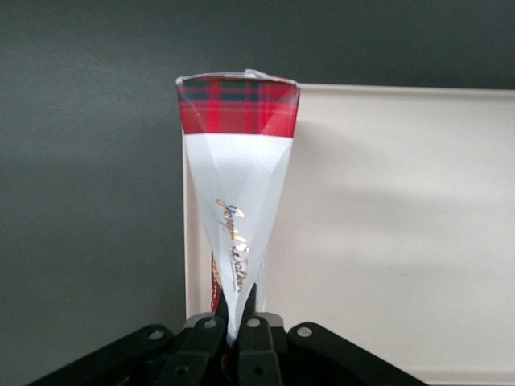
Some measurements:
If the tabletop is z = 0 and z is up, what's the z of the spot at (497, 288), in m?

0.000

